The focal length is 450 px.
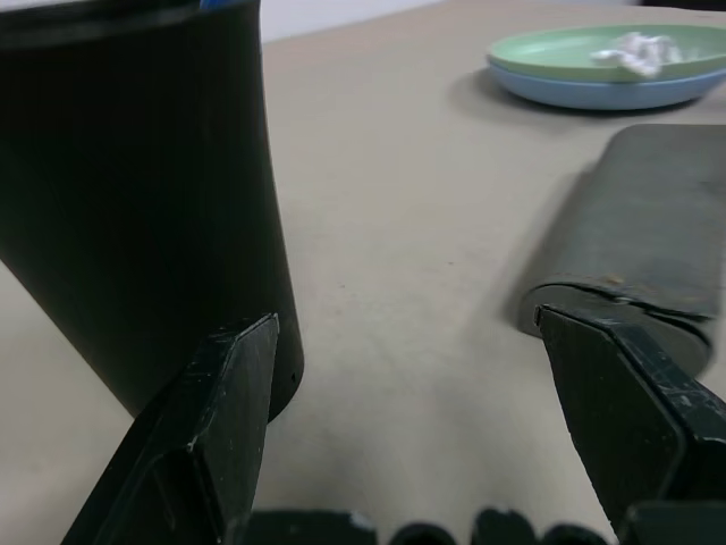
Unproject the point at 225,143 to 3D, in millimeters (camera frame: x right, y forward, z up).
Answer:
(-31, 100, 29)

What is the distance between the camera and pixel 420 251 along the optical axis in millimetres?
220

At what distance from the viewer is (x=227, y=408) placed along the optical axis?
0.226ft

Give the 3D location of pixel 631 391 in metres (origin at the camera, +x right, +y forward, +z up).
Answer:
(0.042, 0.069, -0.018)

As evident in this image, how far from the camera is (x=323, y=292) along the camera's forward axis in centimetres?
19.9

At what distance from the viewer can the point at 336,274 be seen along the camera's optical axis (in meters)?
0.21

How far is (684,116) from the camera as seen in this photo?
31.5 cm

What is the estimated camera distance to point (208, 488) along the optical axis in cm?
6.2

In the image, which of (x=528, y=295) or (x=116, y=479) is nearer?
(x=116, y=479)

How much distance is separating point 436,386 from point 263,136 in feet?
0.33

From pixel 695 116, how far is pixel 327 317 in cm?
31.1

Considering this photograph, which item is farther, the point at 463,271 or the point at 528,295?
the point at 463,271

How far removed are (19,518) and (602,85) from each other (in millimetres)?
375

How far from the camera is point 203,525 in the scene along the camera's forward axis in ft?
0.21

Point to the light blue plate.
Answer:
(590, 92)

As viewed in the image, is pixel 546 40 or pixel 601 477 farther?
pixel 546 40

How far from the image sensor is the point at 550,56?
40.9 cm

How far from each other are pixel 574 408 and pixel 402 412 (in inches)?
2.78
